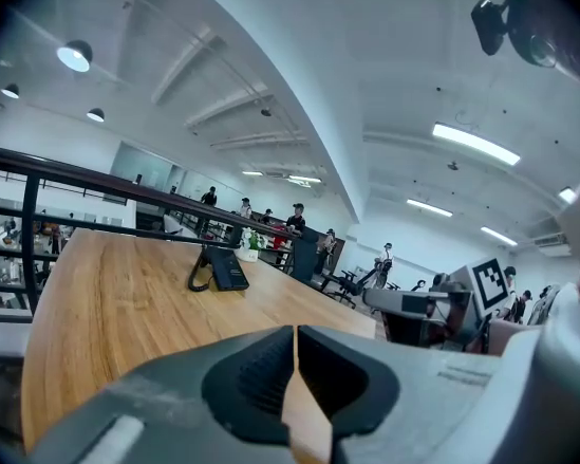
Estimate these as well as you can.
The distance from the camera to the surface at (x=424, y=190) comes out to 12.9 feet.
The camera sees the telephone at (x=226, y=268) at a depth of 1.8 feet.
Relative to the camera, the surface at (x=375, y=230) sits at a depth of 17.3 feet.
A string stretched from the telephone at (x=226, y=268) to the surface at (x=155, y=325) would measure 1.0 feet.
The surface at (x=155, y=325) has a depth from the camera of 0.8 feet.
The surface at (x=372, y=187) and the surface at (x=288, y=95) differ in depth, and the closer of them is the surface at (x=288, y=95).
